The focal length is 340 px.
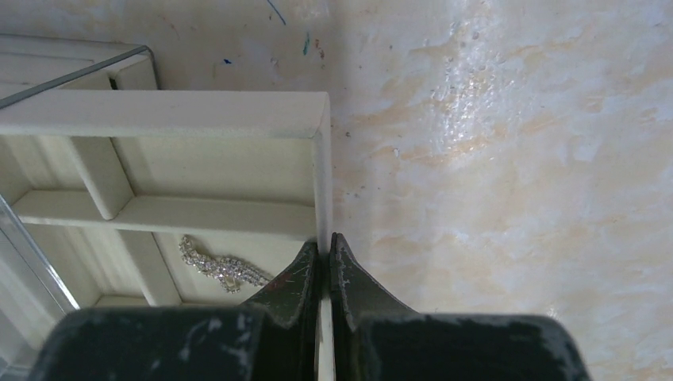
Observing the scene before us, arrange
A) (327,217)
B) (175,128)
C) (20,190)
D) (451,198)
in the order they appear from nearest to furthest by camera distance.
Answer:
(175,128)
(327,217)
(20,190)
(451,198)

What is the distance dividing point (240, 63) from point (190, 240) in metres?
0.096

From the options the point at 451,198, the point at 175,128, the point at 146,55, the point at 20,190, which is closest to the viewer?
the point at 175,128

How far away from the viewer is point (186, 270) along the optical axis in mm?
171

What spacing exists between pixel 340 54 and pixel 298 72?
0.025m

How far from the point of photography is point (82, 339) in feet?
0.101

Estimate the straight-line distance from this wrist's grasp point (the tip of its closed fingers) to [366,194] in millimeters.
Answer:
79

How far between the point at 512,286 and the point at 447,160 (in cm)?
12.3

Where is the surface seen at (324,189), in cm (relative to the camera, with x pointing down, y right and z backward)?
(-0.1, -0.4, -10.9)

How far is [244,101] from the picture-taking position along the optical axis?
0.105 metres

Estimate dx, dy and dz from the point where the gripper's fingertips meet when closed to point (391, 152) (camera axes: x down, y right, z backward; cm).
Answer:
(-4.5, 3.6, -5.4)

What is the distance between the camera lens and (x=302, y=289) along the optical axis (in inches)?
3.39

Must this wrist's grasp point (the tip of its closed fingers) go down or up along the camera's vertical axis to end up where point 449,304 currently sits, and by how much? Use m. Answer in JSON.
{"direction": "down", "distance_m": 0.069}

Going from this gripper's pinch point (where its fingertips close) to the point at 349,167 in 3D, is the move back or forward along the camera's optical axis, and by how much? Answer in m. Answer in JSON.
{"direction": "forward", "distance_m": 0.063}

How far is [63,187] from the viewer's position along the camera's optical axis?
14.3 cm

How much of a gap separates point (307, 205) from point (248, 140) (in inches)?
1.35

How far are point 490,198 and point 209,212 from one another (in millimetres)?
166

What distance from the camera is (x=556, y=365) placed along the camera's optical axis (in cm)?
3.0

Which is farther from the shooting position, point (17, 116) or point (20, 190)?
point (20, 190)

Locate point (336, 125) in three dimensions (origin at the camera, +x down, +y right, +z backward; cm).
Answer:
(-3.8, 0.0, -19.7)

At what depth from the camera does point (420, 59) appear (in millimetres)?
172

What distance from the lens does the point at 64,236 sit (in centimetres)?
16.1

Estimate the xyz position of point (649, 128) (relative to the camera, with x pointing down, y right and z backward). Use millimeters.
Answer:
(-34, 165, -179)

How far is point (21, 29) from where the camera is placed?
0.185 metres

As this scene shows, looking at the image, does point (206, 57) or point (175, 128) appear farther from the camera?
point (206, 57)

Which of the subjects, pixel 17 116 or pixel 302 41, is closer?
pixel 17 116

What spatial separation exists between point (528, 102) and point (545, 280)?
14.1 centimetres
